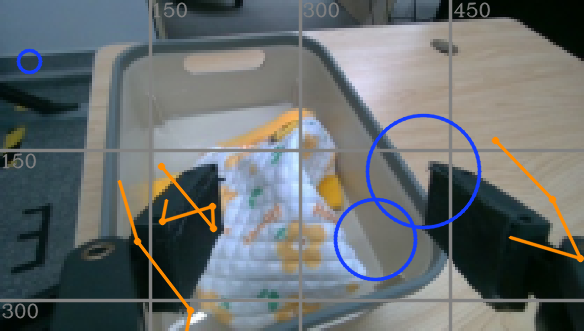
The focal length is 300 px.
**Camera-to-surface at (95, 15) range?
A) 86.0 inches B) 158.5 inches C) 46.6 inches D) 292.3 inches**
C)

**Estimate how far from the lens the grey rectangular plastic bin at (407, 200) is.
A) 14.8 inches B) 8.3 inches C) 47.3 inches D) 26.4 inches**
B)

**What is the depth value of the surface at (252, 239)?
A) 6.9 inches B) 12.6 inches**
A)

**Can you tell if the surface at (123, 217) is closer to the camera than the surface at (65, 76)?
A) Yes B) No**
A)

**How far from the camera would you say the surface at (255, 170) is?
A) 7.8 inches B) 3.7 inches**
A)

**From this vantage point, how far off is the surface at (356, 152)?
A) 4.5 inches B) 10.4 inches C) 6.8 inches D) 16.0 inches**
B)

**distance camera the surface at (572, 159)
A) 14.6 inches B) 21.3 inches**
A)

